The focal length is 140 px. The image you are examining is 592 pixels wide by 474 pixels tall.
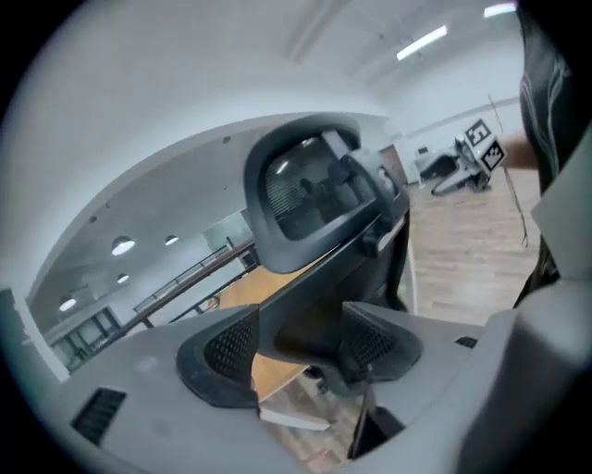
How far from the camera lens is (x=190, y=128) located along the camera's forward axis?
1.003 meters

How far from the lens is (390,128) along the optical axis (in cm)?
320.5

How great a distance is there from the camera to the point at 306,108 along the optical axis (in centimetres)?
166.9

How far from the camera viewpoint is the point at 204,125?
1072mm

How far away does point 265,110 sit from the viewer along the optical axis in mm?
1382

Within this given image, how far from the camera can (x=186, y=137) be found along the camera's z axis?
0.989 m
